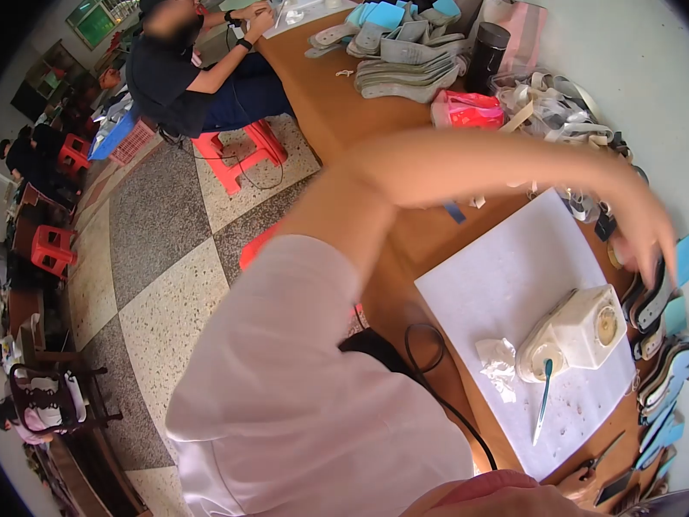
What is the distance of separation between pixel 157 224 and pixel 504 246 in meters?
1.76

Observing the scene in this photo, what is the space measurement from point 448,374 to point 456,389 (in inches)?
1.41

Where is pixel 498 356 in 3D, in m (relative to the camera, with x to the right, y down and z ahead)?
(0.240, 0.152, 0.346)

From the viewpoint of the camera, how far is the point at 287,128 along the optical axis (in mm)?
1359

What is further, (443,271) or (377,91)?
(377,91)

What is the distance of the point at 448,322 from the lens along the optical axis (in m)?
0.38

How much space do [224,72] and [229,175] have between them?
64.0 cm

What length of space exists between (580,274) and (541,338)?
176 mm

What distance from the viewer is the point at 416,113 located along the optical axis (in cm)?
46.8

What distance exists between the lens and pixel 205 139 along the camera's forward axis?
90.0 centimetres

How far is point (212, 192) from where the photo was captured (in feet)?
4.39

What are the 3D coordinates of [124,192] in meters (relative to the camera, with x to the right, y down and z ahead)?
(-1.662, -0.515, 1.434)

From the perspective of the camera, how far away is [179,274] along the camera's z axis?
49.42 inches

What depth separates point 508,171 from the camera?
422 mm

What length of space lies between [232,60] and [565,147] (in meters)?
0.94

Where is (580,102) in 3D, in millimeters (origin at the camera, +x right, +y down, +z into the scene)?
(516, -363, 332)

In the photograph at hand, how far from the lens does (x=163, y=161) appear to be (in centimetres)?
145.9

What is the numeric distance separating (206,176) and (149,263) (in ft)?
2.07

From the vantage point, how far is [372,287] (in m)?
0.50
